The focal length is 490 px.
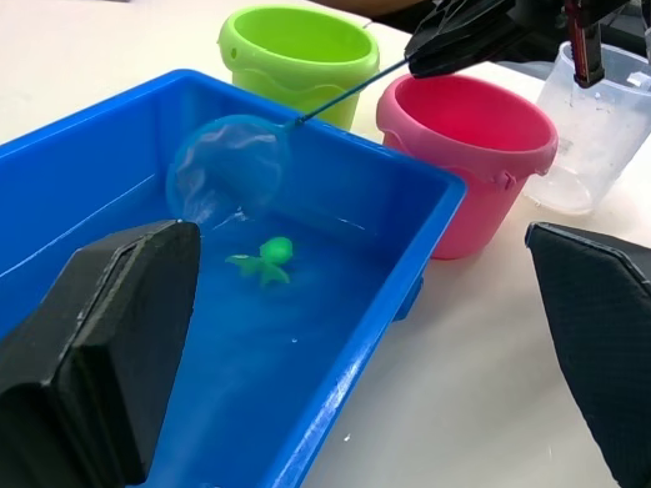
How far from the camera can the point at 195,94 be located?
1.025 ft

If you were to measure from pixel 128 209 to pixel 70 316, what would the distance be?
255 millimetres

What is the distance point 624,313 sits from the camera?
0.221 feet

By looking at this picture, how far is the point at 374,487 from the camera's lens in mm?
204

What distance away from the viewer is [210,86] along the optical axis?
30.4 centimetres

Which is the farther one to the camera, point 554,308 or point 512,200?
point 512,200

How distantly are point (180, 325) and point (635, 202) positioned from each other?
1.603 feet

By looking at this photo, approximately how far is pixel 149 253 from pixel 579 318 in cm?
6.8

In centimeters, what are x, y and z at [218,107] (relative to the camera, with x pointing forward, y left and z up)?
(31.0, 6.7, 8.4)

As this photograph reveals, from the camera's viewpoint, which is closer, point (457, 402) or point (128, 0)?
point (457, 402)

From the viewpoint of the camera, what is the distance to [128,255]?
70 mm

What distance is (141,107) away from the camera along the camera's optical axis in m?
0.286

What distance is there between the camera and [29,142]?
22.7 cm

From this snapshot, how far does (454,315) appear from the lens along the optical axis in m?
0.290

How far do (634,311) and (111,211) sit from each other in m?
0.278

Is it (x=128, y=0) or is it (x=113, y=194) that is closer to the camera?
(x=113, y=194)

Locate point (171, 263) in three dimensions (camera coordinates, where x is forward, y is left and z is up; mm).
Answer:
(80, 25, -3)

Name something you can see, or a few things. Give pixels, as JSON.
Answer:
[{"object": "clear cup", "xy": [592, 126]}]
